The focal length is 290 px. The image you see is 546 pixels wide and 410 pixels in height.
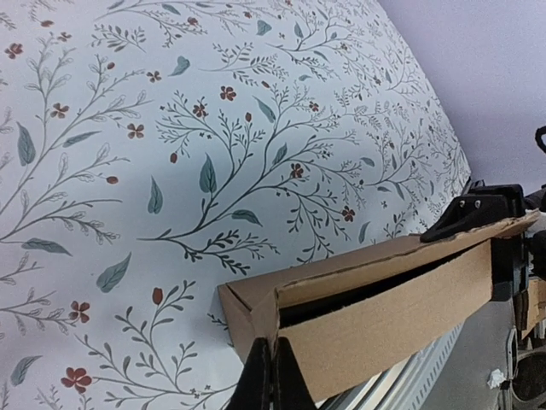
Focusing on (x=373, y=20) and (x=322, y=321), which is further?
(x=373, y=20)

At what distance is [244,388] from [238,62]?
277 mm

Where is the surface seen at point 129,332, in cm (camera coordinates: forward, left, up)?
(16.1, 9.2, -8.6)

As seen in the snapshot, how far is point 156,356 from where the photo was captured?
165mm

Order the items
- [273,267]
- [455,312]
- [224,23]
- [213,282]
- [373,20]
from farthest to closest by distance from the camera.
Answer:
[373,20] → [224,23] → [273,267] → [213,282] → [455,312]

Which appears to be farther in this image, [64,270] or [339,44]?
[339,44]

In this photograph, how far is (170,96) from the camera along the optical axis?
0.718ft

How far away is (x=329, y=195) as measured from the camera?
0.29 metres

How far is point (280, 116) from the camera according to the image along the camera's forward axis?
0.28 metres

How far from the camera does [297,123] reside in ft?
0.94

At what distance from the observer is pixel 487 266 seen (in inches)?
6.45

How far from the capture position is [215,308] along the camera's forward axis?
19.7 centimetres

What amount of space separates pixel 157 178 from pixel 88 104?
8.0cm

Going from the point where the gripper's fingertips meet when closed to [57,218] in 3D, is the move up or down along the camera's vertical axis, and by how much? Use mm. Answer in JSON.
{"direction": "up", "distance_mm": 41}

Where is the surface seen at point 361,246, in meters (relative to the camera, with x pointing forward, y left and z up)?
(0.293, -0.096, -0.048)

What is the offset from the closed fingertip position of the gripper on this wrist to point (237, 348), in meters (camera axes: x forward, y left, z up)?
(0.088, 0.023, -0.048)

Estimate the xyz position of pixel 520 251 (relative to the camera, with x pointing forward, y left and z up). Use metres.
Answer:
(0.184, -0.217, -0.044)

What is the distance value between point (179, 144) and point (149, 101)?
0.146 ft

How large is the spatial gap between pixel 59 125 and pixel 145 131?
0.07 m

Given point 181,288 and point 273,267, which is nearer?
point 181,288

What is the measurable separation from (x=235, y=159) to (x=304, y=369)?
0.563ft

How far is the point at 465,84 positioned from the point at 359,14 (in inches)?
12.08

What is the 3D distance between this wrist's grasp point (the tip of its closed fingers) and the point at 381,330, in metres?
0.07

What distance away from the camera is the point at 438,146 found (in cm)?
48.2

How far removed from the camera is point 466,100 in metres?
0.55

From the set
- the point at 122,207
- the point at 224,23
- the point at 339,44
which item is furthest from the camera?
the point at 339,44

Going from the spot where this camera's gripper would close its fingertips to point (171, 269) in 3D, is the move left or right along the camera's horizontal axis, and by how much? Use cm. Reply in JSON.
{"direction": "left", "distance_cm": 6.8}
